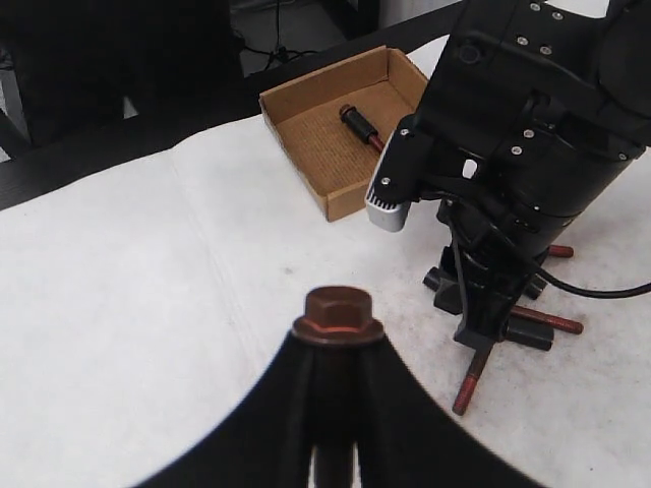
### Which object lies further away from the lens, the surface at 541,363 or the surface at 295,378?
surface at 541,363

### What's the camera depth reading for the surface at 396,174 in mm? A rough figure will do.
291

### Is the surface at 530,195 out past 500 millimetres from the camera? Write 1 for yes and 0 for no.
0

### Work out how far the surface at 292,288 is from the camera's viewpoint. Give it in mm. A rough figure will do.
426

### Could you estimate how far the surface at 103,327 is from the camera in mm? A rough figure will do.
413

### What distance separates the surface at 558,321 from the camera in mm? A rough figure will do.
391

